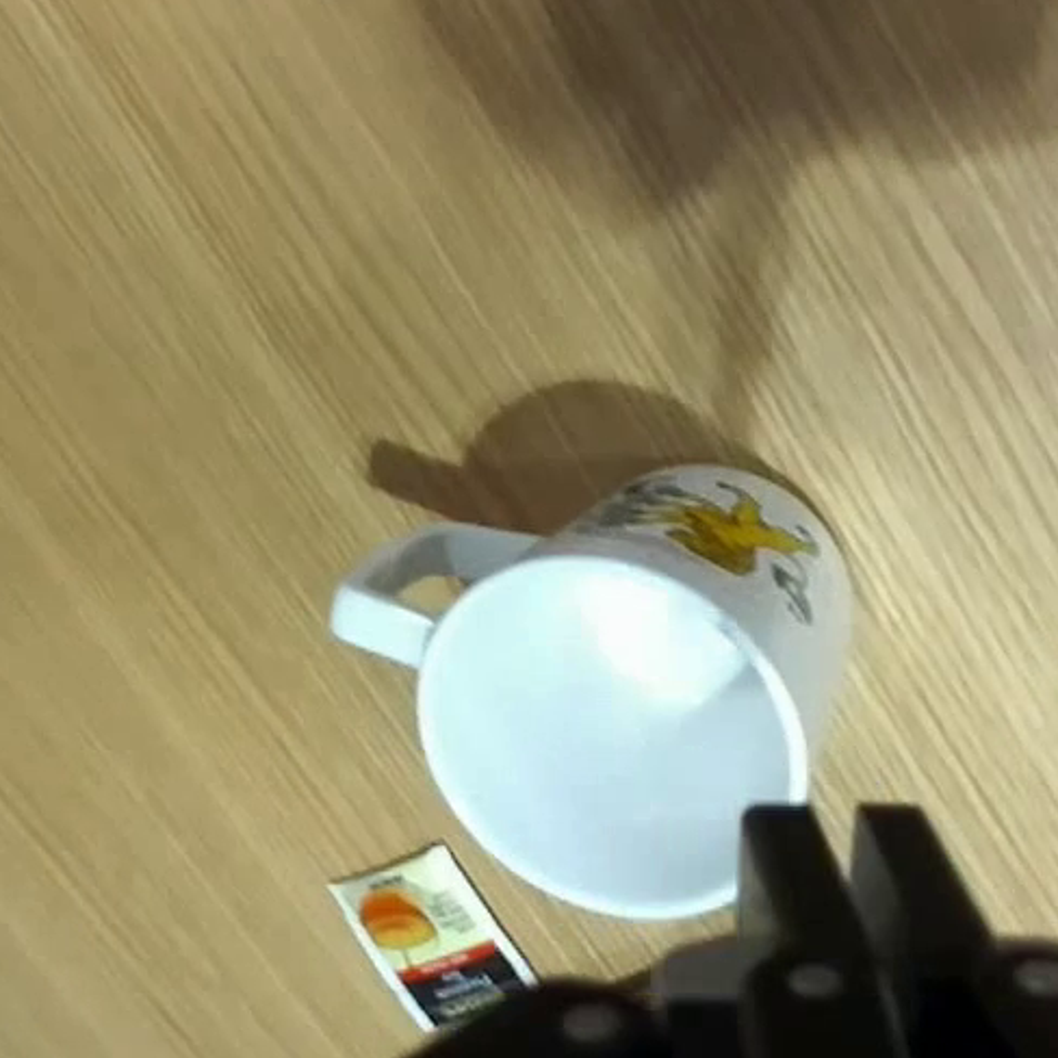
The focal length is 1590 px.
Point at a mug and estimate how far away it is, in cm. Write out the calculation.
Pixel: (618, 757)
Edges: (425, 756), (846, 652)
Apparent size = √((846 − 425)² + (756 − 652)²) = 434 px
Physical size ≈ 10.2 cm
Distance from the camera = focal length × physical size ÷ apparent size = 1590 × 10.2 ÷ 434 = 37.4 cm
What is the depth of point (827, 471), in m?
0.402
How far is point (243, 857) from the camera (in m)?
0.552
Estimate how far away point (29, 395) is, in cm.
49.2
